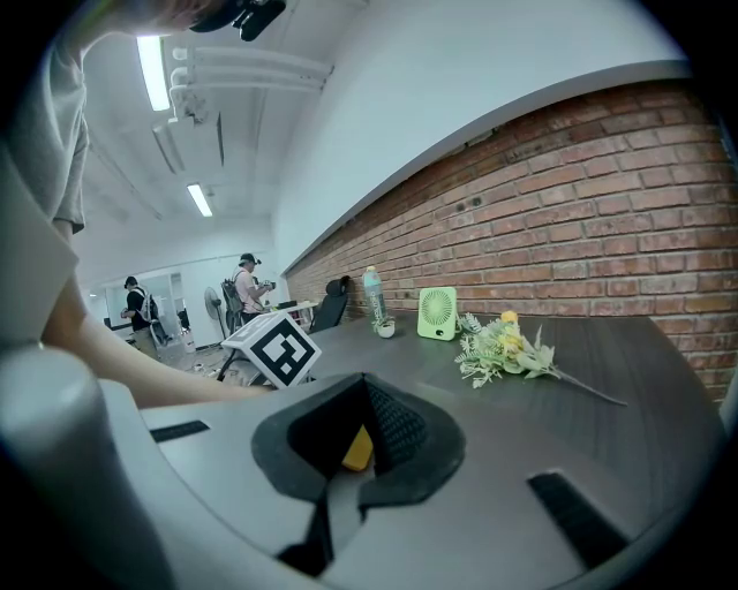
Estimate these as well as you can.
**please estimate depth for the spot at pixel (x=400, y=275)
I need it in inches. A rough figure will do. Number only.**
39

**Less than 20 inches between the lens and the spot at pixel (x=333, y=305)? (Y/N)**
N

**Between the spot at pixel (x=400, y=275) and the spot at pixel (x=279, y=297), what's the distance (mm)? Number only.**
4142

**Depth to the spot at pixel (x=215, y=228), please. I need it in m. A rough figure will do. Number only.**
3.37

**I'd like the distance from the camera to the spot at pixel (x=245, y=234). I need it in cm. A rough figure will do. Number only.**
379

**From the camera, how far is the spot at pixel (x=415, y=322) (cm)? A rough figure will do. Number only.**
74

